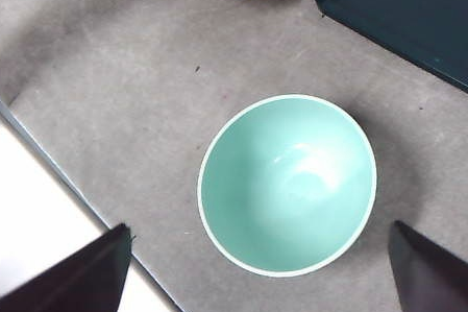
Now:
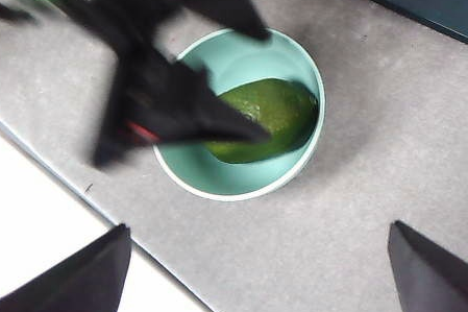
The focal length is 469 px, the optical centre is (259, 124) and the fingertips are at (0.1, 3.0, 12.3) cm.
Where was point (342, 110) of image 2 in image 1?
[393, 184]
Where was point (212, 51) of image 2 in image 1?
[261, 118]
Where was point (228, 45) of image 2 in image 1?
[278, 112]
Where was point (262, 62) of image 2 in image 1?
[310, 131]
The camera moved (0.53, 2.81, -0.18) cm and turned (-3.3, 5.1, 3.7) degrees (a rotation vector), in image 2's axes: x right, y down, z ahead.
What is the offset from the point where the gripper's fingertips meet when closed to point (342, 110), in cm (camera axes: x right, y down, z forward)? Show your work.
Match in image 1: (393, 184)
Lens distortion: small
With the camera's turn undone = (393, 184) rotated by (3.3, -5.1, -3.7) degrees = (351, 149)
Parallax in y = 149 - 110 = 39 px
Pixels from centre = 149 - 124 = 25 px
Depth = (focal length * move down - pixels from centre * move ahead) / parallax = (469 * 2.81 - 25 * (-0.18)) / 39 = (1317.89 - (-4.5)) / 39 = 1322.39 / 39 = 33.9 cm
Right of the camera = (x - centre x) * depth / focal length = (342 - 259) * 33.9 / 469 = 6.0 cm
Down from the camera = (y - centre y) * depth / focal length = (110 - 124) * 33.9 / 469 = -1.0 cm
From the fingertips = (right, down, depth) - fingertips = (6.0, -1.0, 33.9) - (0.1, 3.0, 12.3) = (5.9, -4.0, 21.6) cm
Would the fingertips close on that exact spot? no
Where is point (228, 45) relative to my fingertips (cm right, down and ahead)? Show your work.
Match in image 1: (278, 112)
Lens distortion: small
With the camera's turn undone = (278, 112) rotated by (3.3, -5.1, -3.7) degrees = (235, 85)
Parallax in y = 85 - 45 = 40 px
Pixels from centre = 85 - 124 = -39 px
Depth = (focal length * move down - pixels from centre * move ahead) / parallax = (469 * 2.81 - (-39) * (-0.18)) / 40 = (1317.89 - 7.02) / 40 = 1310.87 / 40 = 32.8 cm
Right of the camera = (x - centre x) * depth / focal length = (228 - 259) * 32.8 / 469 = -2.2 cm
Down from the camera = (y - centre y) * depth / focal length = (45 - 124) * 32.8 / 469 = -5.5 cm
From the fingertips = (right, down, depth) - fingertips = (-2.2, -5.5, 32.8) - (0.1, 3.0, 12.3) = (-2.3, -8.5, 20.5) cm
Would the fingertips close on that exact spot? no
